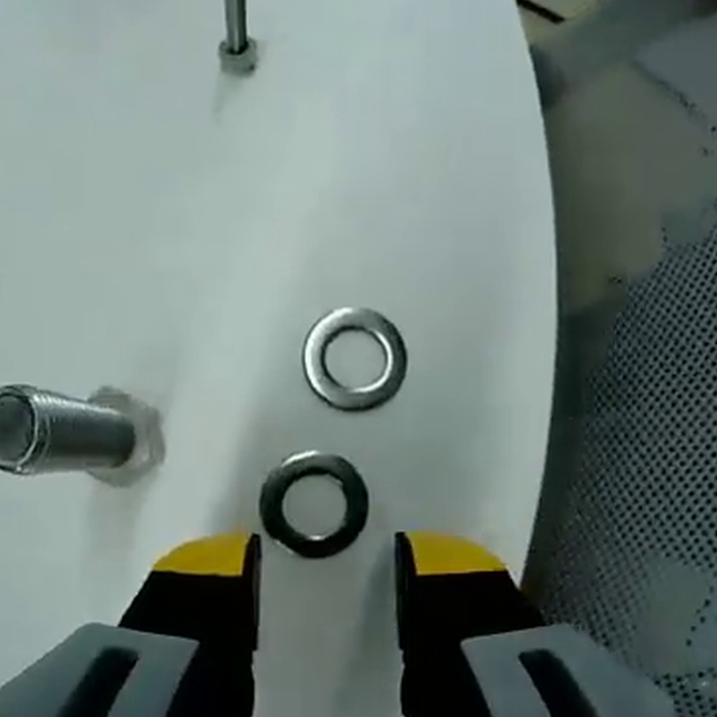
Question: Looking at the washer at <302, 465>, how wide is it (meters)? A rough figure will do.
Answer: 0.04 m.

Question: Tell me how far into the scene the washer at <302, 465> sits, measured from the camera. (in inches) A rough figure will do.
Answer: 5 in.

